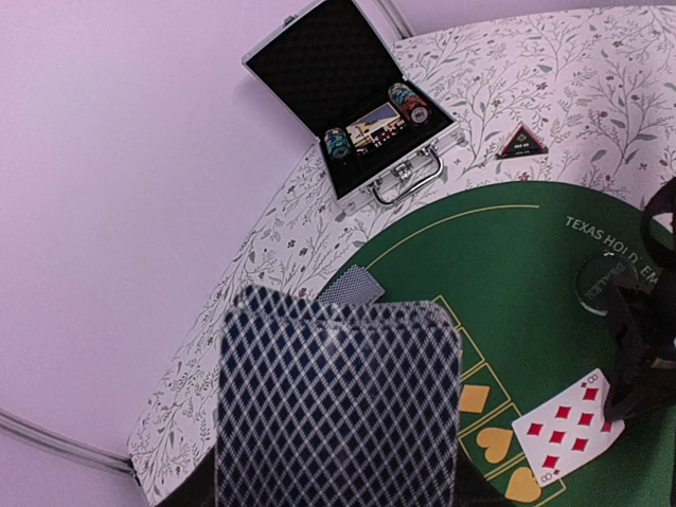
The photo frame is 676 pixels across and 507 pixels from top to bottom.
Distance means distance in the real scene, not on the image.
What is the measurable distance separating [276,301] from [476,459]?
26.4cm

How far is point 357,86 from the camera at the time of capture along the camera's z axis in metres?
0.58

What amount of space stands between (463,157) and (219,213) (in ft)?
1.40

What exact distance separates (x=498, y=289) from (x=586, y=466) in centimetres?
18.2

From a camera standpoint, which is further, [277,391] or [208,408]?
[208,408]

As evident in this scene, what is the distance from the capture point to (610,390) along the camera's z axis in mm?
197

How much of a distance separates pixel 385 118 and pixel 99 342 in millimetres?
620

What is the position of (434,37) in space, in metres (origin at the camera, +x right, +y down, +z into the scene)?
(0.220, -0.487, 0.697)

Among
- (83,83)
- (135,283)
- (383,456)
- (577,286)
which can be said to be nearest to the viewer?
(383,456)

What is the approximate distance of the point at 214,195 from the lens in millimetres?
617

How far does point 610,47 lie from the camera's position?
37.6 centimetres

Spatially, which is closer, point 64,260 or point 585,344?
point 585,344

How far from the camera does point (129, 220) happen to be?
0.52m

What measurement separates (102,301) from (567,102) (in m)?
0.76

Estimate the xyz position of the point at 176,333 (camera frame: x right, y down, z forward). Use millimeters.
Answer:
(-297, 149, 611)

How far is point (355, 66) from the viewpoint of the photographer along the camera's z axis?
0.55 m

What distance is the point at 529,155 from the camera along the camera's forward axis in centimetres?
38.2

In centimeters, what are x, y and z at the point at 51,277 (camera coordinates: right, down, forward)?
(-45.4, 4.0, 44.8)

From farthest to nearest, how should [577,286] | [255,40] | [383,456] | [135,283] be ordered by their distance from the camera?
[255,40] > [135,283] > [577,286] > [383,456]

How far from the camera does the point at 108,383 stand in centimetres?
53.2

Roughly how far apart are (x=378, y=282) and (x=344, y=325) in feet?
1.14

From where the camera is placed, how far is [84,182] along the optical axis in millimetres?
462
